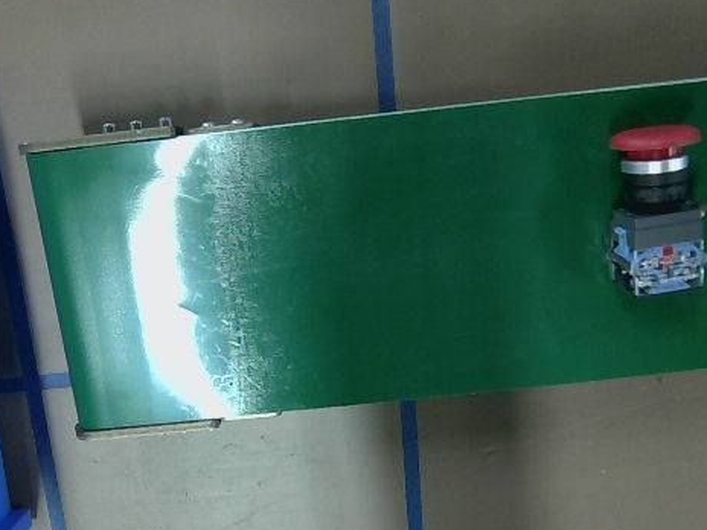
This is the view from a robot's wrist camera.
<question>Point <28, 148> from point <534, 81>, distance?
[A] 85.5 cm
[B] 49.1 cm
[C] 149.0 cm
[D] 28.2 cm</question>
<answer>D</answer>
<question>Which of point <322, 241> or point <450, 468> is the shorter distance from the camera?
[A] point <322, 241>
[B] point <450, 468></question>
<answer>A</answer>
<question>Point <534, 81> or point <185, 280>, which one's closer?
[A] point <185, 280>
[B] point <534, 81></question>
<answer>A</answer>
